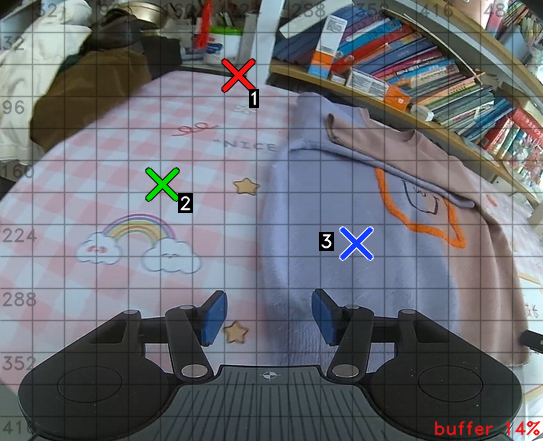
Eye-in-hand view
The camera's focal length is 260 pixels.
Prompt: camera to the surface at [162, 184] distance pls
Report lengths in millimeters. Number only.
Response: 228

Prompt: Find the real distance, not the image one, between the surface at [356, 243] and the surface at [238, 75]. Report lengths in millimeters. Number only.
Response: 520

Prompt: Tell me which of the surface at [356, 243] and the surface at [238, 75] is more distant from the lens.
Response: surface at [238, 75]

